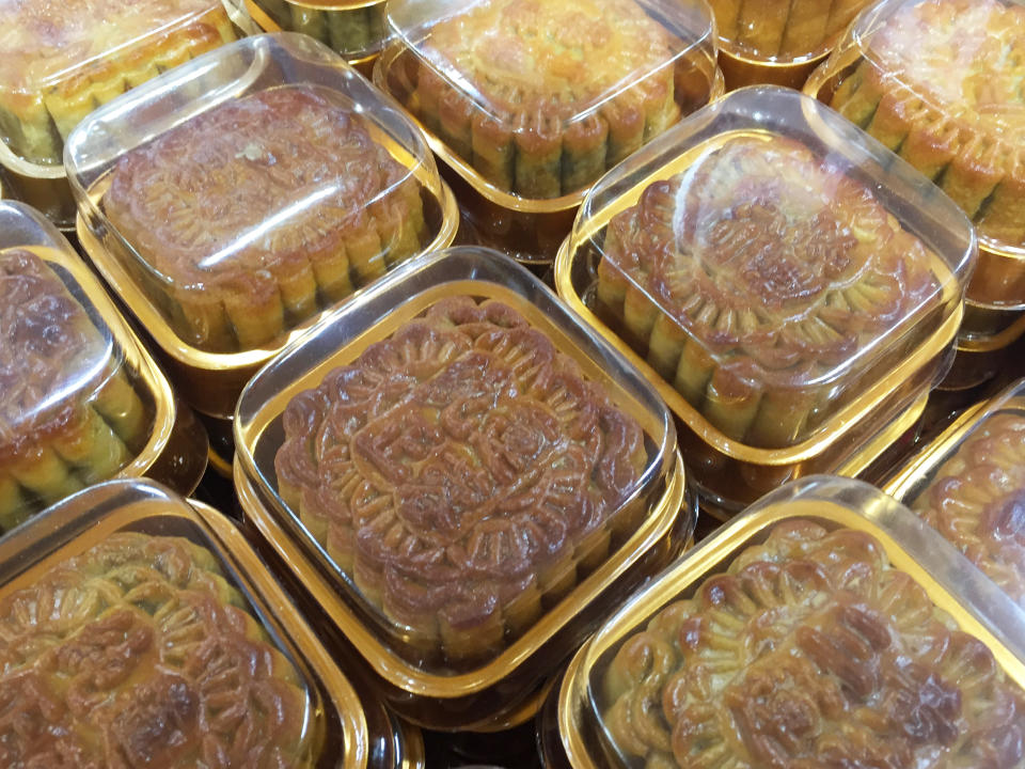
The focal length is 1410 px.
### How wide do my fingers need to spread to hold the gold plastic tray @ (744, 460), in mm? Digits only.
89

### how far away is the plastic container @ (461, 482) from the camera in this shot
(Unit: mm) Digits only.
304

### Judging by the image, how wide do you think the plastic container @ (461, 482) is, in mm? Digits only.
96

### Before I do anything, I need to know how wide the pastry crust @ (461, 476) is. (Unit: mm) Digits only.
78

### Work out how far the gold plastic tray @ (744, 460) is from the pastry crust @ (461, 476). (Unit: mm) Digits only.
73

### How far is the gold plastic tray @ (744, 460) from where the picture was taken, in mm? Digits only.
336

